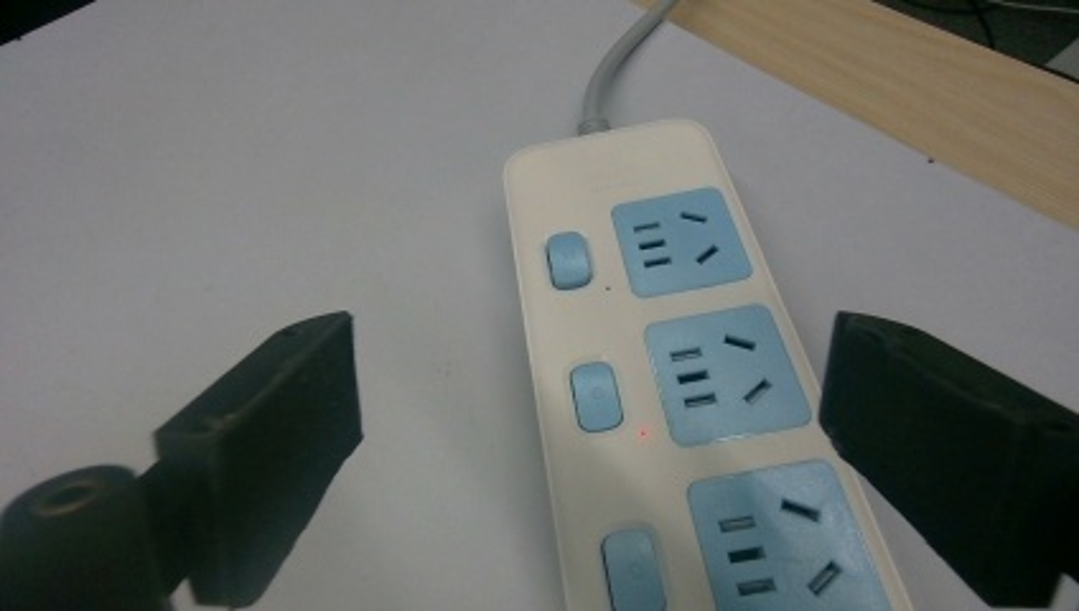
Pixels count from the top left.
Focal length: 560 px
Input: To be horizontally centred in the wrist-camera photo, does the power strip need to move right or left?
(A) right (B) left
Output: B
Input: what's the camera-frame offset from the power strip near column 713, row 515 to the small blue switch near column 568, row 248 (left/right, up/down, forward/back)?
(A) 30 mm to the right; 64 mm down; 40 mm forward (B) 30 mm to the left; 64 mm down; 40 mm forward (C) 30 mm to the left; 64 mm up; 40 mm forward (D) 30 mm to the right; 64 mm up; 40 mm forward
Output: C
